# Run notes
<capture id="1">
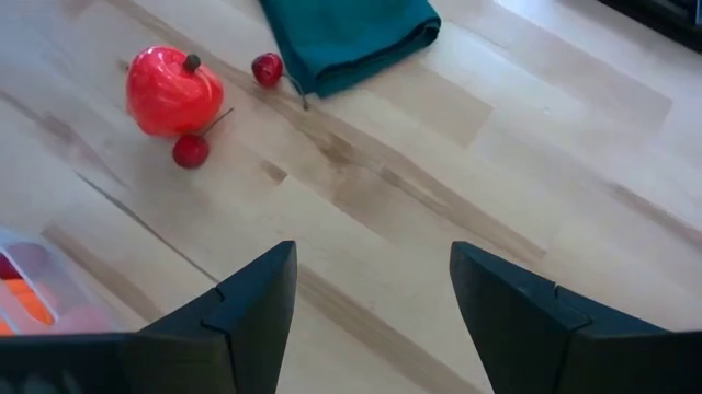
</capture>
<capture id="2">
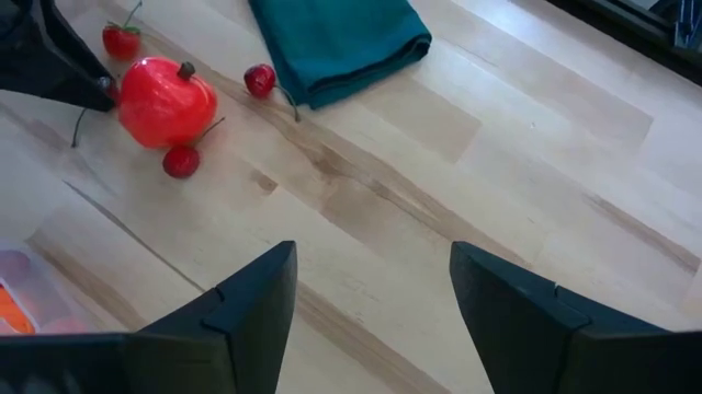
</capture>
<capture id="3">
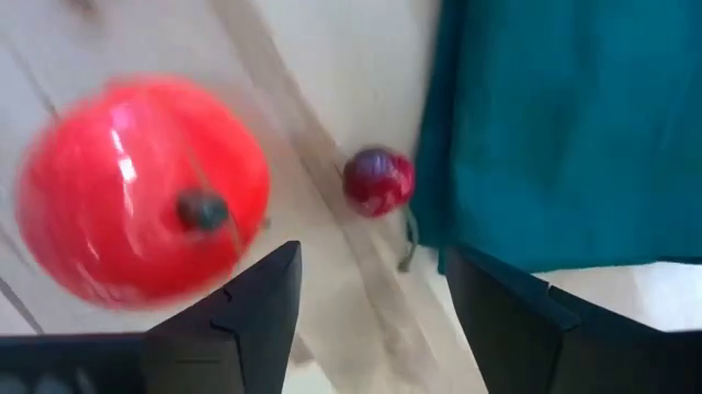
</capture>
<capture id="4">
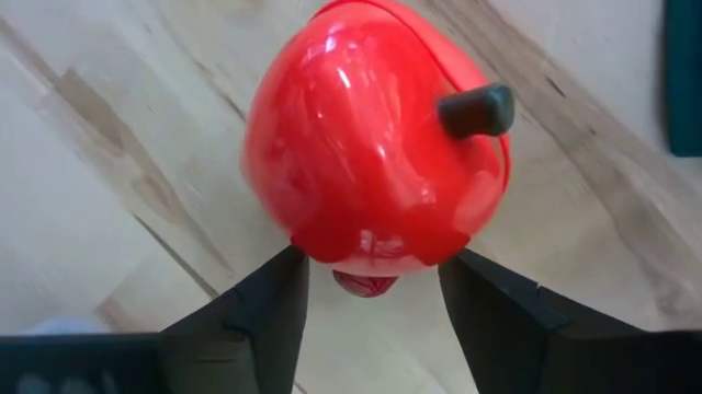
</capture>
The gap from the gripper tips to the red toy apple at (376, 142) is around six centimetres.
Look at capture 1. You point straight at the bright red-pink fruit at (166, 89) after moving twelve centimetres to the left and four centimetres up.
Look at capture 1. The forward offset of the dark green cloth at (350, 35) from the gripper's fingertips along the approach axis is twenty centimetres.
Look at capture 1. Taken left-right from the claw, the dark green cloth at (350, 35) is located one centimetre to the left.
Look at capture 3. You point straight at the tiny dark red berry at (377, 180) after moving zero centimetres to the left and two centimetres up.
